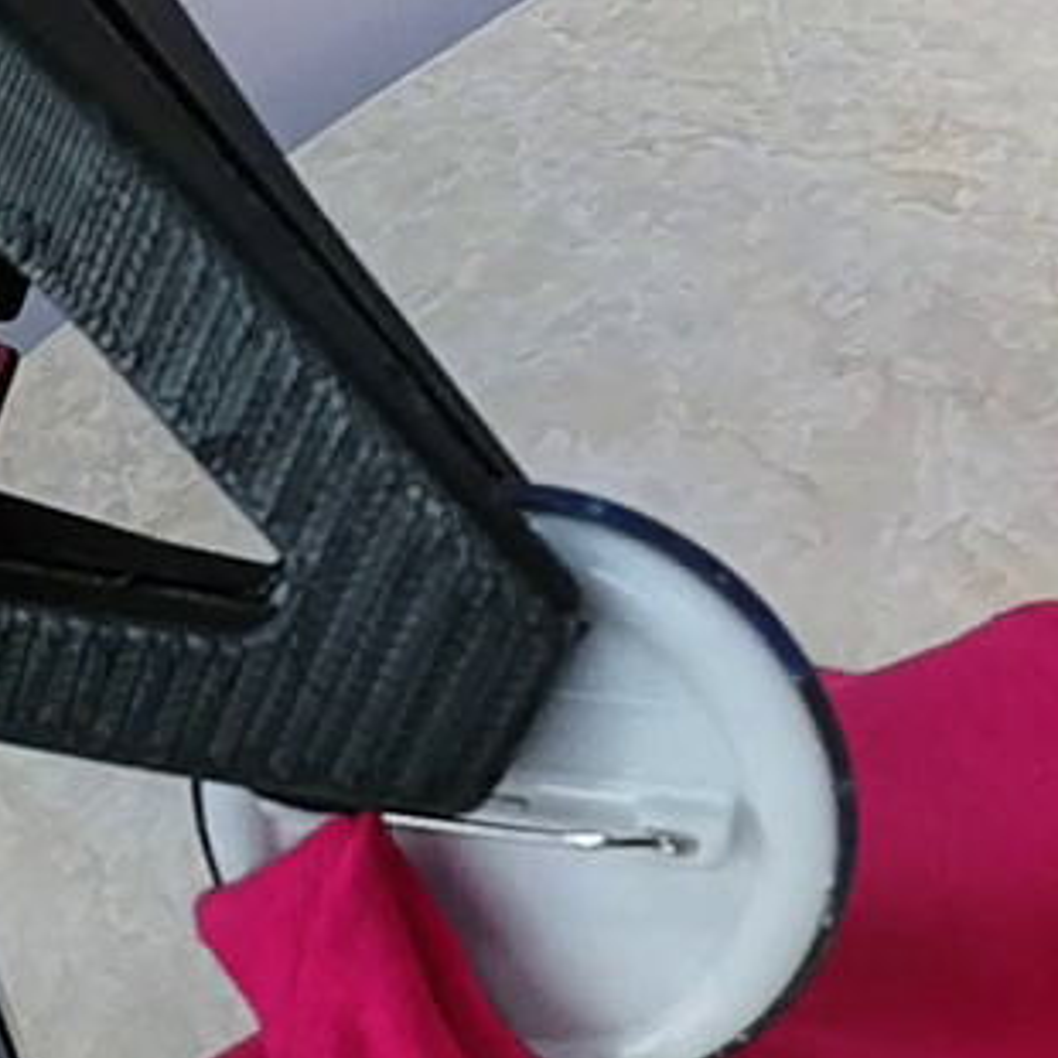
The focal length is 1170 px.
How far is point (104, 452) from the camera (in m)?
0.550
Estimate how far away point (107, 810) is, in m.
0.426
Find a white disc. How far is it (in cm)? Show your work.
Pixel: (687, 735)
Edges: (518, 760), (845, 896)
Size in pixels = sqrt((845 - 518)^2 + (896 - 760)^2) = 354 px
True size: about 2.1 cm
Distance from the camera = focal length * true size / size in pixels = 1170 * 2.1 / 354 = 6.9 cm
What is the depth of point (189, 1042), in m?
0.363
